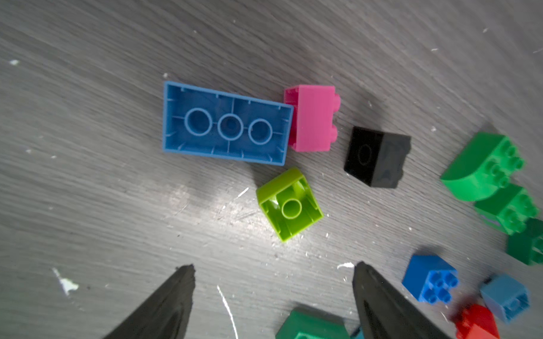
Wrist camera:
<question>nearer the camera? the spot at 464,253 or the spot at 404,88
Answer in JSON.</question>
<answer>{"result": "spot at 404,88"}</answer>
<question>Given the spot at 318,136 and the spot at 178,237, return the one closer to the camera. Answer in JSON.</question>
<answer>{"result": "spot at 318,136"}</answer>
<question>How far do you reckon the spot at 378,98 is from the spot at 464,253, in meters? Answer in JSON.</question>
<answer>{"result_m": 0.19}</answer>
<question>Depth reading at the spot at 140,37, in meters? Answer in JSON.</question>
<answer>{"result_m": 0.10}</answer>
